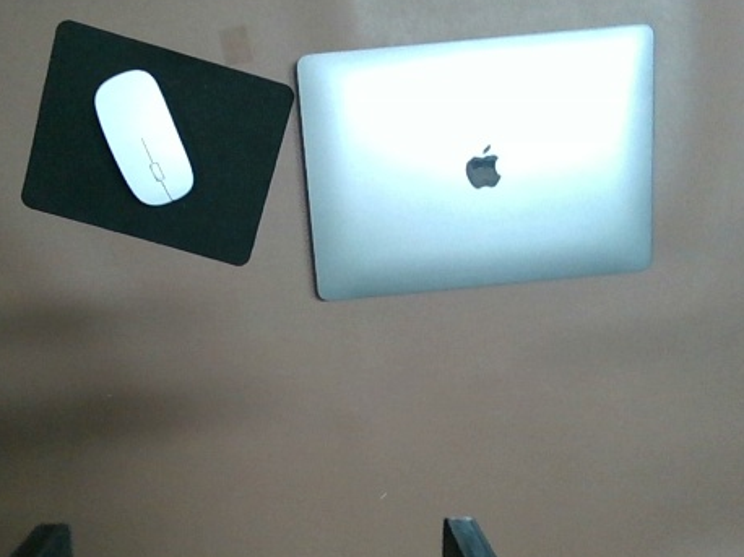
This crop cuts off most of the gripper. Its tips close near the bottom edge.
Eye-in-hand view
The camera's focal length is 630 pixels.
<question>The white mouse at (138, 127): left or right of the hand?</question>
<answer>Left.</answer>
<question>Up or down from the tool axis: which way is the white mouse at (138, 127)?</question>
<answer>Up.</answer>
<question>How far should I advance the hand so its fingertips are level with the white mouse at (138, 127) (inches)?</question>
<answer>14.5 inches.</answer>
